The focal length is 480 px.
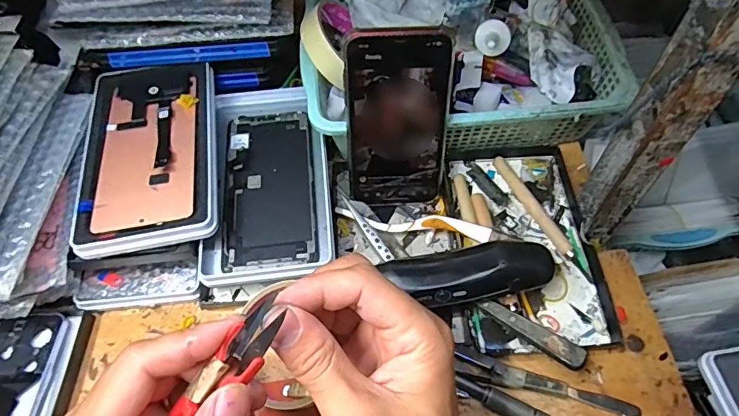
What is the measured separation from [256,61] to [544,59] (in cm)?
25.9

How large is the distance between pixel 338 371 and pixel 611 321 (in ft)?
0.803

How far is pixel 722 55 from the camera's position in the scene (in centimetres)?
24.1

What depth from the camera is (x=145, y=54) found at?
432 mm

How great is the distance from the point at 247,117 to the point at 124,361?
283 mm

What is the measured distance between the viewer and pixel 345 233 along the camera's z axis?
0.411 m

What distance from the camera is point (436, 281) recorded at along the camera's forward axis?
0.338 metres

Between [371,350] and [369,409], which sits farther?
[371,350]

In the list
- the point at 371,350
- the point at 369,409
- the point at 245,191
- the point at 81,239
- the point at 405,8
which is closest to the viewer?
the point at 369,409

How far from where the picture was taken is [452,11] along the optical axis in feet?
1.577

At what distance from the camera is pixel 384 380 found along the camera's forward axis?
220 mm

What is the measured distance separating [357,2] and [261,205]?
0.208 meters

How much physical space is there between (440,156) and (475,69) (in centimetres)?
9.0

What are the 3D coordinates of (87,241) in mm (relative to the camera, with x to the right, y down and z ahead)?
(-198, 24, 337)

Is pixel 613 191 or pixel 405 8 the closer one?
pixel 613 191

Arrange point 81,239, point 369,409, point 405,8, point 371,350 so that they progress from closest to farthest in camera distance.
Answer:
point 369,409 < point 371,350 < point 81,239 < point 405,8

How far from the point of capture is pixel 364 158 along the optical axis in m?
0.384

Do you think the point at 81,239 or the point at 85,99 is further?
the point at 85,99

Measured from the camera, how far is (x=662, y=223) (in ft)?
1.677

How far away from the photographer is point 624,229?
0.511 metres

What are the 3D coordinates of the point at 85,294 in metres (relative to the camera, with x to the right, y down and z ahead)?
(-0.223, 0.068, 0.378)

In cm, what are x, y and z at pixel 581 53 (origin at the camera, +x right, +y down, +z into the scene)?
(18.4, -13.4, 41.7)

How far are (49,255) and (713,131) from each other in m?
0.628
